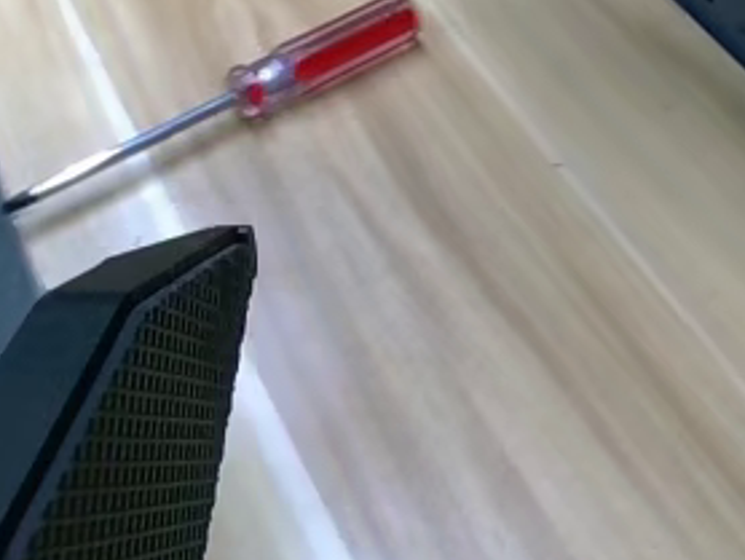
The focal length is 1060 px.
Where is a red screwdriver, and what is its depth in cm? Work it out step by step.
Location: (381, 28)
Edges: (4, 211), (417, 12)
Size in the image = √((417 - 4)² + (211 - 12)²) = 458 px
Physical size ≈ 17.8 cm
Depth = focal length · physical size / size in the image = 1060 · 17.8 / 458 = 41.2 cm
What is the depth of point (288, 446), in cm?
33.5
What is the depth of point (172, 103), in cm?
42.7
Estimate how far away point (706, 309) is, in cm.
37.2
